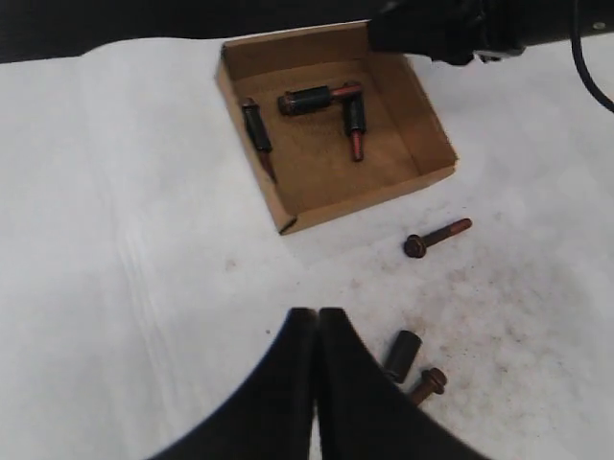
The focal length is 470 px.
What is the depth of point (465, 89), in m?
0.490
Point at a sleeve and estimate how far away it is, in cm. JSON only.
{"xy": [403, 355], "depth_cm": 34.2}
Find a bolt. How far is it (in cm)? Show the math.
Pixel: (427, 384)
Edges: (419, 382), (438, 394)
Apparent size = sqrt((438 - 419)**2 + (394 - 382)**2) = 22 px
Physical size ~ 1.6 cm
Depth = focal length * physical size / apparent size = 470 * 1.6 / 22 = 34.2 cm
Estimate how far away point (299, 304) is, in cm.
34.6
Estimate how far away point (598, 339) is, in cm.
42.5
